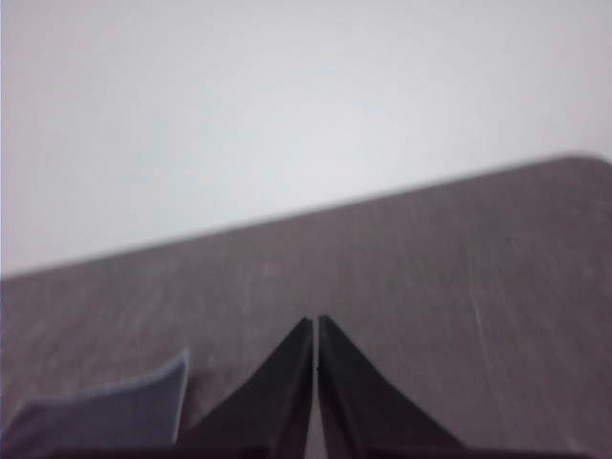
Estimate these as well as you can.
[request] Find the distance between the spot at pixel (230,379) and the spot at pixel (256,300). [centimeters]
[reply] 13.6 cm
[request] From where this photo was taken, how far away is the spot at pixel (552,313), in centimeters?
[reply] 42.7 cm
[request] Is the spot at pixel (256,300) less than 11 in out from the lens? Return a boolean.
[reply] False
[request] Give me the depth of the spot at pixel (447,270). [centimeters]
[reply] 53.1 cm
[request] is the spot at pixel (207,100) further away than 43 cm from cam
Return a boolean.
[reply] True
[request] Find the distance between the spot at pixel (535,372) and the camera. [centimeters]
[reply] 37.1 cm
